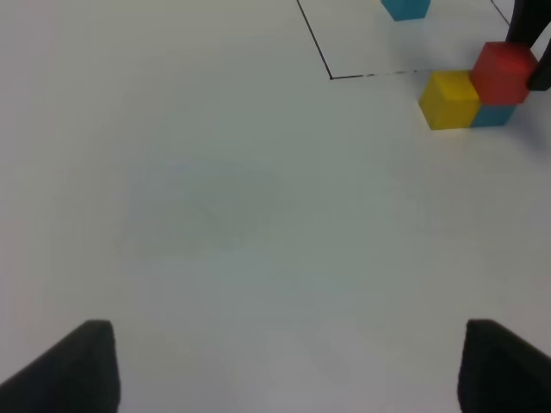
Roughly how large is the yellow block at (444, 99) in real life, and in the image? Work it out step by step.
Actual size ≈ 5.6 cm
Opposite edges: (419, 101), (478, 98)
Size in the image = √((478 - 419)² + (101 - 98)²) = 59 px
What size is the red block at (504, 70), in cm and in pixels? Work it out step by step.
Actual size ≈ 5.3 cm
Opposite edges: (503, 104), (505, 42)
Size in the image = √((505 - 503)² + (104 - 42)²) = 62 px
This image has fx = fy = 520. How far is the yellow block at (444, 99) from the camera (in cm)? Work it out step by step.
Depth = focal length · actual size / size in the image = 520 · 5.6 / 59 = 49.4 cm
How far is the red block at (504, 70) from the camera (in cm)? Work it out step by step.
Depth = focal length · actual size / size in the image = 520 · 5.3 / 62 = 44.5 cm
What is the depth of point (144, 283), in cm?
38.6
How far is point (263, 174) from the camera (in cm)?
45.4
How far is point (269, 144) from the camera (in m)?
0.475
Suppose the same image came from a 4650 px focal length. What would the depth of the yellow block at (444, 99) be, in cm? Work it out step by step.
Depth = focal length · actual size / size in the image = 4650 · 5.6 / 59 = 441.4 cm
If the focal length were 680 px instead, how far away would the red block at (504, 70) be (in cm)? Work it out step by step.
Depth = focal length · actual size / size in the image = 680 · 5.3 / 62 = 58.1 cm
